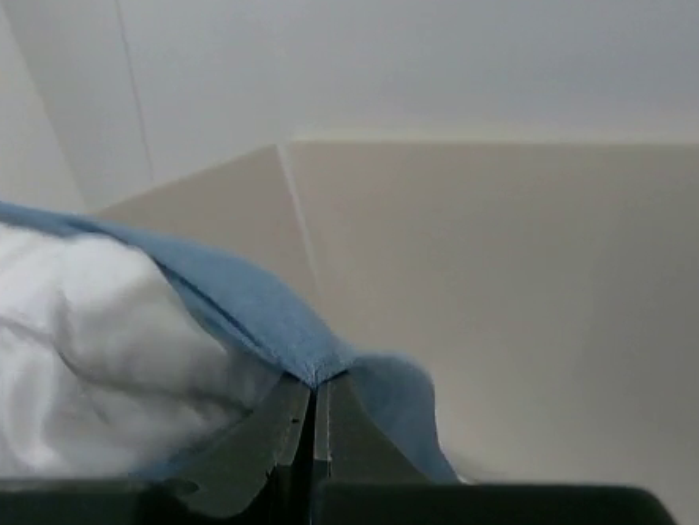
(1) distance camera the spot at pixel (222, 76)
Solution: 102.0 centimeters.
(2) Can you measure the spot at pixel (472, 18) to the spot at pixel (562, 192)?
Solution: Roughly 20.0 centimeters in a straight line.
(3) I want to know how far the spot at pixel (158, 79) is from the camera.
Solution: 117.8 centimeters.
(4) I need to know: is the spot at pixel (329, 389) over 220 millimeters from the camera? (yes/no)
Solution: No.
